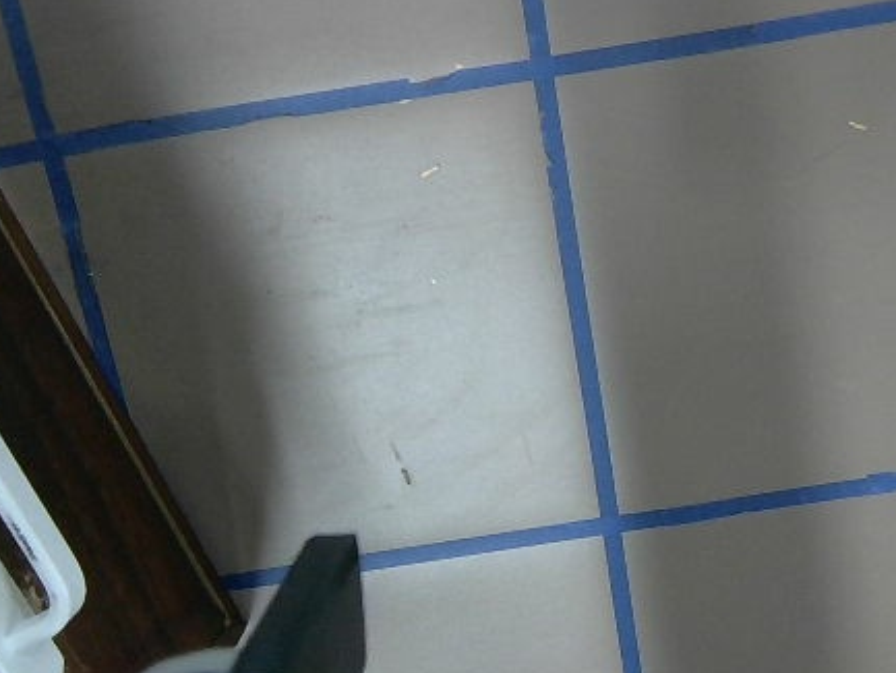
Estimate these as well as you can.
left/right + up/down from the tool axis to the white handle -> left by 21.2 centimeters; down by 10.9 centimeters
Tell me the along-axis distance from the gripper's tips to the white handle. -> 15.3 centimeters
